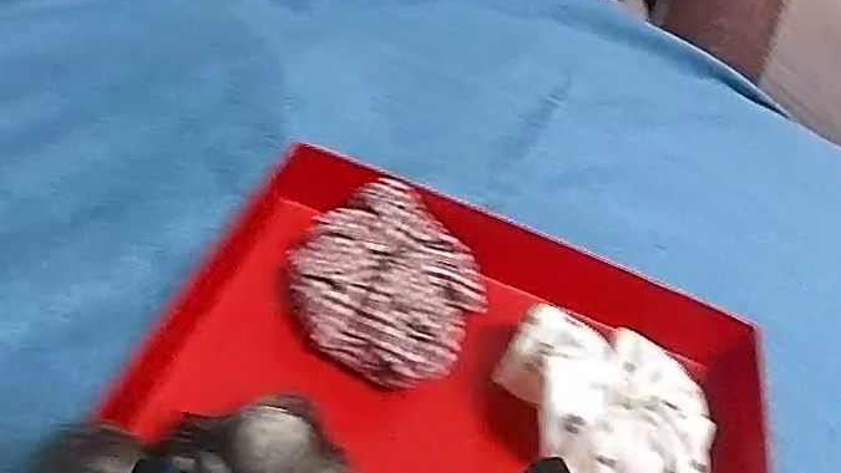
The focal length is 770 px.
<question>Scanning the image column by column from left to right, which do you reach first, the checked scrunchie at (385, 294) or the white dotted scrunchie at (608, 418)?</question>
<answer>the checked scrunchie</answer>
<question>Claim one: the white dotted scrunchie at (608, 418) sits left of the checked scrunchie at (385, 294). Claim two: the white dotted scrunchie at (608, 418) sits right of the checked scrunchie at (385, 294). Which claim is false, the second claim or the first claim?</question>
<answer>the first claim</answer>
